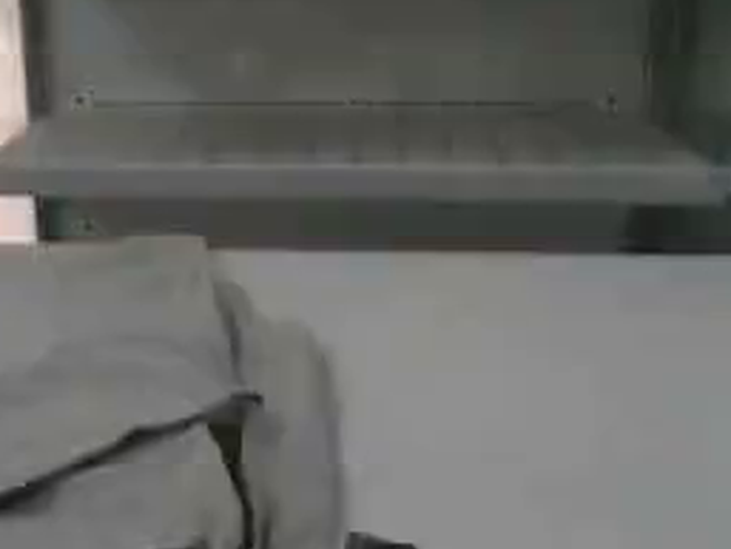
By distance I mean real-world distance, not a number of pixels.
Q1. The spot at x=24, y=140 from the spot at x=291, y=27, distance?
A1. 0.43 m

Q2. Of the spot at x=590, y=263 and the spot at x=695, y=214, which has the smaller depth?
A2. the spot at x=590, y=263

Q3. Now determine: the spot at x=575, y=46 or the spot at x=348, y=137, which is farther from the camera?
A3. the spot at x=575, y=46

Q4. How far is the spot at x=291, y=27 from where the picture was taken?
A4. 1.41 m

